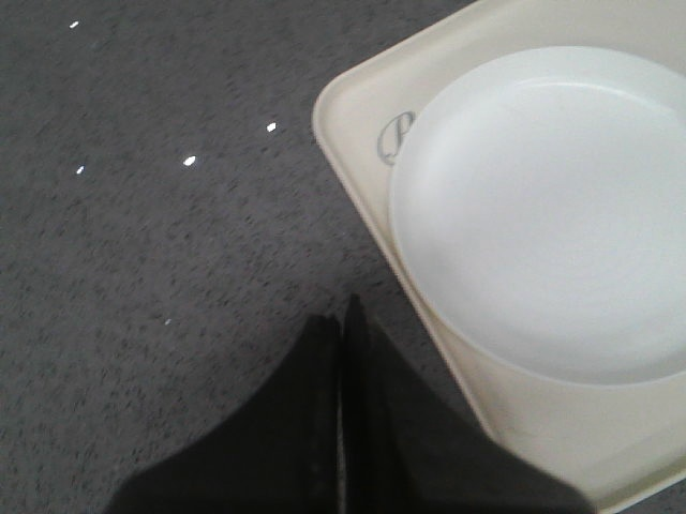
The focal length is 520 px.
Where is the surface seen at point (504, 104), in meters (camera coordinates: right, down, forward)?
(0.094, -0.075, 0.309)

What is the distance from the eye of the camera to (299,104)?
0.34 m

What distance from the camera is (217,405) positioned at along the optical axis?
28.5cm

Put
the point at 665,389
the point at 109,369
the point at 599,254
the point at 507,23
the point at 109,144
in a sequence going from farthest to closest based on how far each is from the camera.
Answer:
the point at 109,144, the point at 507,23, the point at 109,369, the point at 599,254, the point at 665,389

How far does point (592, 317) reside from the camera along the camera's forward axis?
0.875ft

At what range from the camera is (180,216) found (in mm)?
326

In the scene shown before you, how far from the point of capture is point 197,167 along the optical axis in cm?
33.5

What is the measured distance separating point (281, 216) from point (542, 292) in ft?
0.50

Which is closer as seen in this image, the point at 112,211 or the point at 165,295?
the point at 165,295

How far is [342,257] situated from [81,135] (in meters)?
0.20

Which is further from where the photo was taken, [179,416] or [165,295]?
[165,295]

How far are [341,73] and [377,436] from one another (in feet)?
0.97

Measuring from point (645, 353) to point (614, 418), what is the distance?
0.03m

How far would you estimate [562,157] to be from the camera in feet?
0.97

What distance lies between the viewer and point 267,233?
31.3 centimetres

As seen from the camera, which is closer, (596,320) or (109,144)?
(596,320)

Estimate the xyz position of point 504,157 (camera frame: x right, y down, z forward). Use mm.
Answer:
(92, -43, 302)

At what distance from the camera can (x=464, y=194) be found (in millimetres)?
299

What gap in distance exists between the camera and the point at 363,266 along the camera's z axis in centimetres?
29.7

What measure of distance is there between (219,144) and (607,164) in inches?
9.09

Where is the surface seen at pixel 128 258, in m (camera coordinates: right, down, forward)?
(-0.132, 0.015, 0.322)

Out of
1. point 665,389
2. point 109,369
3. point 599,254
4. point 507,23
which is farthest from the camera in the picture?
point 507,23
